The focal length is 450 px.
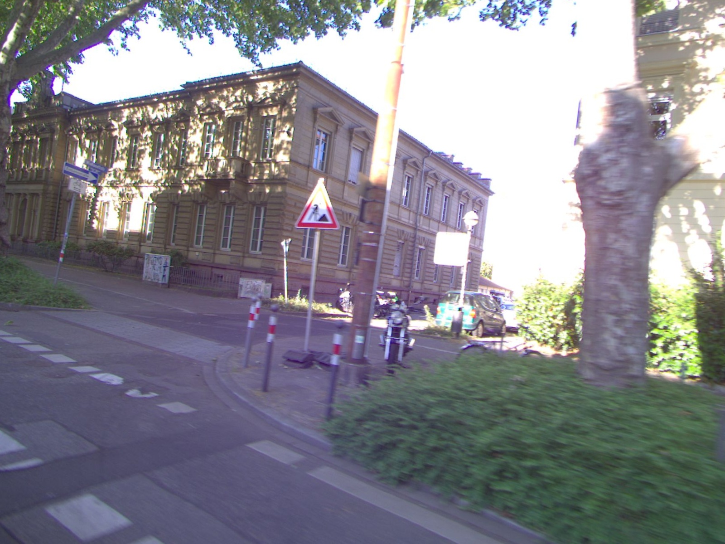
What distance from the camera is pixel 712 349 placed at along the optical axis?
30.9 ft

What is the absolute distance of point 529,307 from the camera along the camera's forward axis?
1197cm

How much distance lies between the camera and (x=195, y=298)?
17.9 meters

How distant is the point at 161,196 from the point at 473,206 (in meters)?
23.2

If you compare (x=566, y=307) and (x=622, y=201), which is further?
(x=566, y=307)

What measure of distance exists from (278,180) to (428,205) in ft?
44.9

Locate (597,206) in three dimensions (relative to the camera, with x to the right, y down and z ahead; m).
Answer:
(2.30, -0.61, 4.27)

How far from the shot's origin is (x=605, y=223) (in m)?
4.24

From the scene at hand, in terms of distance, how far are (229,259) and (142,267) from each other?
411 cm

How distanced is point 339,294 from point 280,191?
666 cm

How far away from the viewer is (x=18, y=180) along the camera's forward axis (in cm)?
3607

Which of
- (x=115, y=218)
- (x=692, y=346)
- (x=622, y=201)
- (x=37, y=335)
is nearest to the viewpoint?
(x=622, y=201)

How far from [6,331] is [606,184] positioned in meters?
9.15

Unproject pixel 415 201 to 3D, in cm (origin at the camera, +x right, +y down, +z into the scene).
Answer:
(353, -447, 2976)

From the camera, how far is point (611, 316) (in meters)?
4.30

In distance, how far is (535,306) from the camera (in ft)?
38.3

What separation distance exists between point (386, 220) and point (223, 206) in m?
18.9

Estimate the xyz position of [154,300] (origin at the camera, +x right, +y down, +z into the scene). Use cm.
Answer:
(-702, 92, 1552)

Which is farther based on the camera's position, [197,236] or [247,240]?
[197,236]

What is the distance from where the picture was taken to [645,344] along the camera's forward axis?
4.28 meters

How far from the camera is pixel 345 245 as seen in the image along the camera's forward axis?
25494 millimetres

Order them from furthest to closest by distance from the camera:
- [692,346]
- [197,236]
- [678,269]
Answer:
[197,236], [678,269], [692,346]

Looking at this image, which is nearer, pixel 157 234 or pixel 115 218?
pixel 157 234
